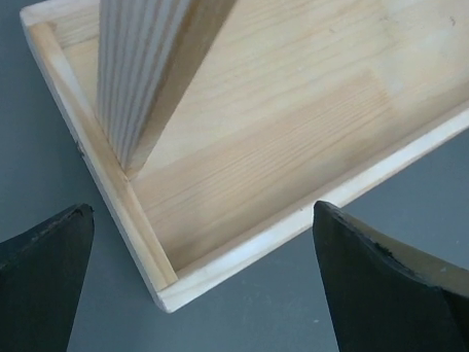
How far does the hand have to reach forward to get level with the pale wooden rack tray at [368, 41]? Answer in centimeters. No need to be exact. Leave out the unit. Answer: 28
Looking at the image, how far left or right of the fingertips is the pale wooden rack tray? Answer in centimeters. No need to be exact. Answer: 17 to the right
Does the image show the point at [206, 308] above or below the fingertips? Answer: below
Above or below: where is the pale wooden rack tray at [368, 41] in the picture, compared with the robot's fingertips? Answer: above
